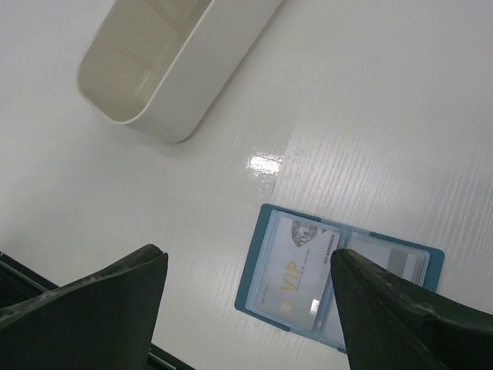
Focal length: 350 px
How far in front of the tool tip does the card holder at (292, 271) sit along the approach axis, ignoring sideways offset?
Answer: 7.0cm
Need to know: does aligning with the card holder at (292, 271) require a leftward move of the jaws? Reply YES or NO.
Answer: NO
